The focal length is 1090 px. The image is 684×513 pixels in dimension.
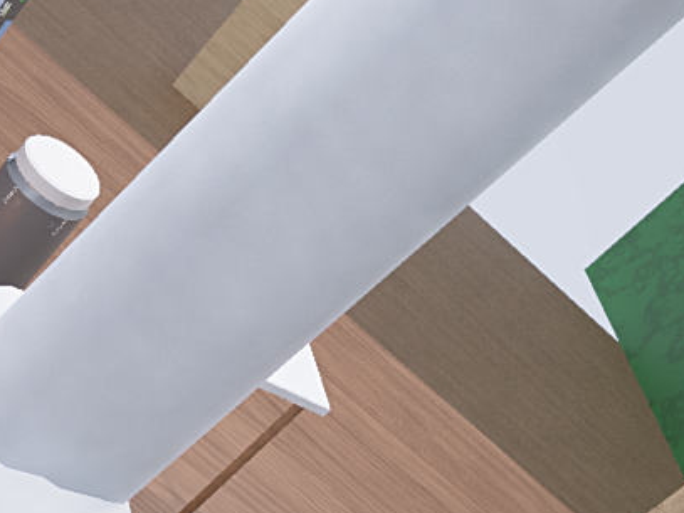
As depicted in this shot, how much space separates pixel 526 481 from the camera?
1.230 meters

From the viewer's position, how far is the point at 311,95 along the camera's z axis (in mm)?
300

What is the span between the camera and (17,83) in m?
1.037

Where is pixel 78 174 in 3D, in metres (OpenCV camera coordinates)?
(-0.184, -0.058, 0.758)

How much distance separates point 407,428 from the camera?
1.110 meters

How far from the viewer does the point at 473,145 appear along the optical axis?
302 millimetres

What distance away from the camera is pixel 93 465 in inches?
13.56

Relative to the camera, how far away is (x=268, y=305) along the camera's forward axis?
32.0 centimetres

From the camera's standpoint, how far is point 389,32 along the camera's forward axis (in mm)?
292

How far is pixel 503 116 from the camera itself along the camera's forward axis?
29.9cm
